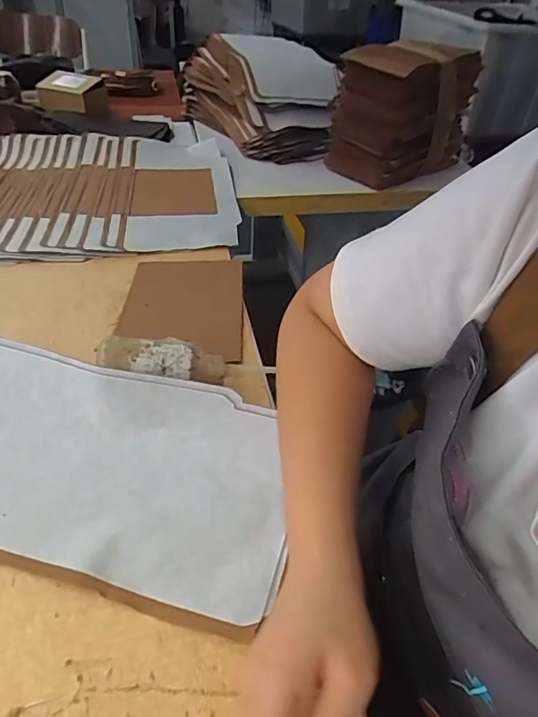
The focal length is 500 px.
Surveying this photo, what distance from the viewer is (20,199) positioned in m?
0.784

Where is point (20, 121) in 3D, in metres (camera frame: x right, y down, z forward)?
(-0.470, -0.450, 0.948)

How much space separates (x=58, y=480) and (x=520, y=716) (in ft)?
1.126

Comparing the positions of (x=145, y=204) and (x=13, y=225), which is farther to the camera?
(x=145, y=204)

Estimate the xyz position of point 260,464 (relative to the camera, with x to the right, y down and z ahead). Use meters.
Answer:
(-0.007, 0.086, 0.404)

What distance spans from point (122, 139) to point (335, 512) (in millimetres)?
885

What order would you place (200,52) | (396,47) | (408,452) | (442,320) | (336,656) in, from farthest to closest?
(200,52) → (396,47) → (408,452) → (442,320) → (336,656)

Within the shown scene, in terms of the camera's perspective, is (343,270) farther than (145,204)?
No

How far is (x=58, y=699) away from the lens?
296mm

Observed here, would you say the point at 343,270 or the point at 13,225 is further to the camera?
the point at 13,225

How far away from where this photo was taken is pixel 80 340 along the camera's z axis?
558mm

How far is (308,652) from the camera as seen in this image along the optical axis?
23.6 cm

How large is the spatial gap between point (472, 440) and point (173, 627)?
22.6 centimetres

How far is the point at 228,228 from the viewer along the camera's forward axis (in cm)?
73.8

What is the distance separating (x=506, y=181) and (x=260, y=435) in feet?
0.872

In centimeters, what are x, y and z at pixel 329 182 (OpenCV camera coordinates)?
(11.2, -32.3, 91.8)

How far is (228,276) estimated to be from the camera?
0.629 meters

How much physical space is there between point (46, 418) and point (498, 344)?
14.56 inches

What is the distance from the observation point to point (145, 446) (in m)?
0.429

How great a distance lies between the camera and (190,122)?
3.712ft

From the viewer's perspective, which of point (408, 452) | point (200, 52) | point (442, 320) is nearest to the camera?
point (442, 320)

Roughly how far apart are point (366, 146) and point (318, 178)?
114 mm

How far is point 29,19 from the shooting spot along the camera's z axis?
1885mm
